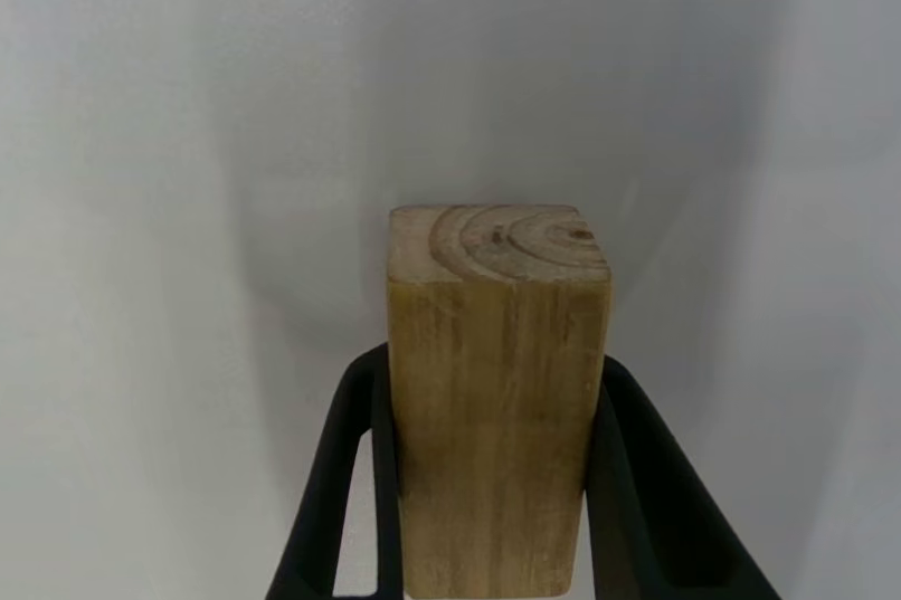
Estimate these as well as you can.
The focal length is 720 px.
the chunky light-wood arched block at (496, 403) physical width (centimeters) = 2.9
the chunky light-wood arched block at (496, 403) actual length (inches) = 2.5
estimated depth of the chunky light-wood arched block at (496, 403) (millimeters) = 101
